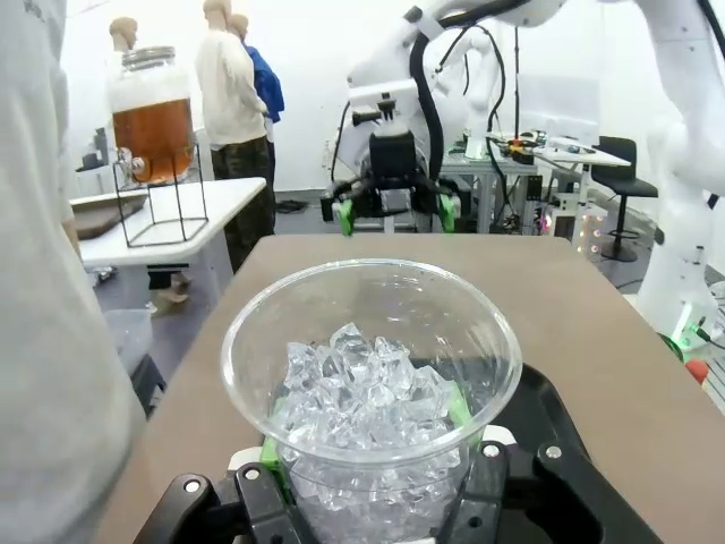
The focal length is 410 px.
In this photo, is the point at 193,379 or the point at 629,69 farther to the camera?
the point at 629,69

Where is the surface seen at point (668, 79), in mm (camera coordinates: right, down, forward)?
(457, -303, 441)

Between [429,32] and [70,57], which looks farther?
[70,57]

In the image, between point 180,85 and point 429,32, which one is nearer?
point 429,32

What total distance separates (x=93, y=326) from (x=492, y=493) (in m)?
0.370

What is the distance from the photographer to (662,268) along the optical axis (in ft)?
1.872

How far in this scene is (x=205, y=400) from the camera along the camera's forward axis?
37.2 cm

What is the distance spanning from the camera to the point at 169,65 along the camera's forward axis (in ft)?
2.087

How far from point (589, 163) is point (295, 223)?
2.504 metres

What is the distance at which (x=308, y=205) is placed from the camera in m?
4.076

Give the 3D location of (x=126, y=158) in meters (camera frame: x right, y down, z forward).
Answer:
(-0.417, -0.212, 0.605)

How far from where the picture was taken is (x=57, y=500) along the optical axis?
8.71 inches

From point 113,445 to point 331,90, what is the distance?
12.483 feet

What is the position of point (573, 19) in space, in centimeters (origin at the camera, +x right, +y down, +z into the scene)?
(185.8, -233.4, 280.4)

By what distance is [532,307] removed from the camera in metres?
0.515

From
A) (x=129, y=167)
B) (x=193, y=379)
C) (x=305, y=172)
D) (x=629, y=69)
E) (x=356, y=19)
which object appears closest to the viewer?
(x=193, y=379)

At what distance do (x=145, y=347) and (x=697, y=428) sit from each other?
1356 millimetres

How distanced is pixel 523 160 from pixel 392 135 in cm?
185.8

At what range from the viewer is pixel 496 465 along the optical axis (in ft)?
0.315

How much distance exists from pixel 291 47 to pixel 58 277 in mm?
3771

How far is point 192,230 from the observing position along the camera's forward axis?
0.772 m

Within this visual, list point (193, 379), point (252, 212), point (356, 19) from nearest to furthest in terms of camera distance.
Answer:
point (193, 379) < point (252, 212) < point (356, 19)

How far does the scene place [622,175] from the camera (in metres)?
2.438
